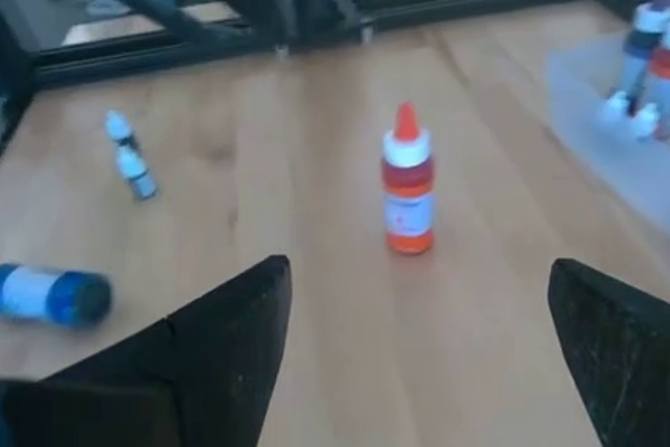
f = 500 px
Q1. How far away does the orange-red bottle at <407, 204> sit from the point where this was shot?
[1] 10.3 centimeters
[2] 33.4 centimeters
[3] 18.5 centimeters
[4] 60.4 centimeters
A1. 2

